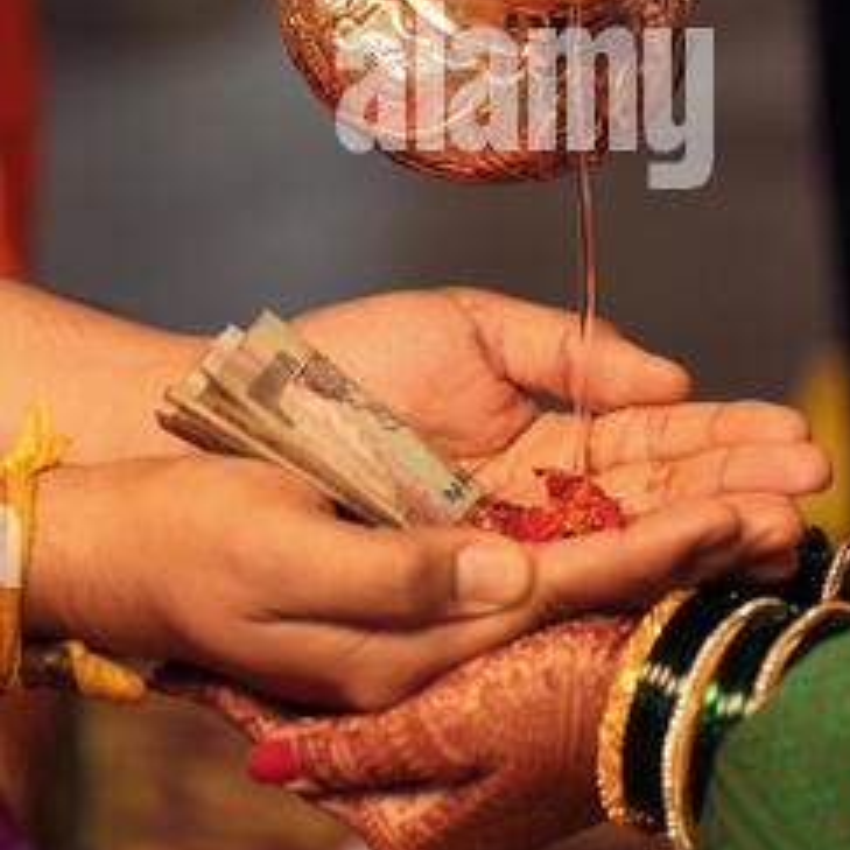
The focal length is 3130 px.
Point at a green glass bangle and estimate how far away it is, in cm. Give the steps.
Location: (666, 701)
Opposite edges: (631, 809), (708, 589)
Size in the image = sqrt((708 - 631)**2 + (809 - 589)**2) = 233 px
Physical size ~ 5.0 cm
Distance from the camera = focal length * physical size / size in the image = 3130 * 5.0 / 233 = 67.2 cm
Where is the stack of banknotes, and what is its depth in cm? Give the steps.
Location: (316, 428)
Opposite edges: (197, 369), (466, 512)
Size in the image = sqrt((466 - 197)**2 + (512 - 369)**2) = 305 px
Physical size ~ 7.0 cm
Distance from the camera = focal length * physical size / size in the image = 3130 * 7.0 / 305 = 71.8 cm
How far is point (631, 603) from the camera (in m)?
0.70
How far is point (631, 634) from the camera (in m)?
0.69
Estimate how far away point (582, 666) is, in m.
0.69
